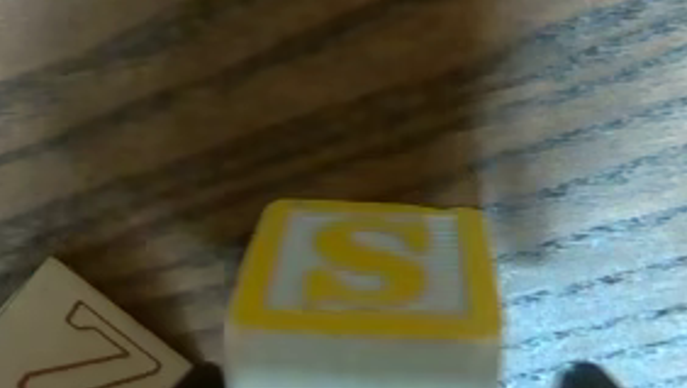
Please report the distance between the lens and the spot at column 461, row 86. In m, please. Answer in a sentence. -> From where the picture was taken, the spot at column 461, row 86 is about 0.101 metres away.
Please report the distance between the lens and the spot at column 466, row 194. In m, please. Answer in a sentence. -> From where the picture was taken, the spot at column 466, row 194 is about 0.108 metres away.
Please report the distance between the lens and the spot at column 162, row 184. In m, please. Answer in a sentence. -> From where the picture was taken, the spot at column 162, row 184 is about 0.112 metres away.
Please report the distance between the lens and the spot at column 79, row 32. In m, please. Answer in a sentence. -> From where the picture was taken, the spot at column 79, row 32 is about 0.103 metres away.
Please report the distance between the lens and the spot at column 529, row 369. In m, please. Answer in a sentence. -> From where the picture was taken, the spot at column 529, row 369 is about 0.119 metres away.
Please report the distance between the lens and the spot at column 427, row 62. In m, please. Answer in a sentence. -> From where the picture was taken, the spot at column 427, row 62 is about 0.100 metres away.
